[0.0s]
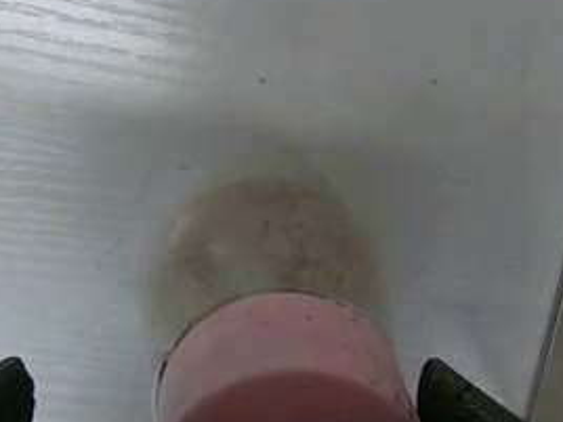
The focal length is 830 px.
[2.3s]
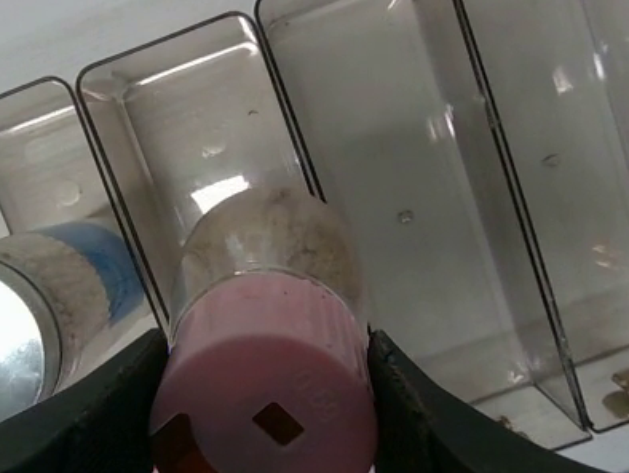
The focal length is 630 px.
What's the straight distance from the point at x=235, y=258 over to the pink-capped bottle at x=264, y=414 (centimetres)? 5.4
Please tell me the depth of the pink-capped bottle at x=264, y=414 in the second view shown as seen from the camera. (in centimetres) 12.1
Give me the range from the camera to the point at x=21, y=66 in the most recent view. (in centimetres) 31.1
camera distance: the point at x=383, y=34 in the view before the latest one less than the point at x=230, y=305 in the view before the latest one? no
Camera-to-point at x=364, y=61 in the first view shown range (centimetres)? 22.0
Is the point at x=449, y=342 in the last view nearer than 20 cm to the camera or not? no
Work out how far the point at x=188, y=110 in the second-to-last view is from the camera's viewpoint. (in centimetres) 21.9
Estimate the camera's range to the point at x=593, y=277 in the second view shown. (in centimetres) 33.3
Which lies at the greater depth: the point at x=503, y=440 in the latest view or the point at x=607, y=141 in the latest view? point at x=607, y=141 in the latest view
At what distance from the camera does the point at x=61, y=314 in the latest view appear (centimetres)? 19.4
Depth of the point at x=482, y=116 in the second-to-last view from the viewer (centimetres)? 22.5
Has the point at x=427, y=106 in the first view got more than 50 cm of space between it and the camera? no
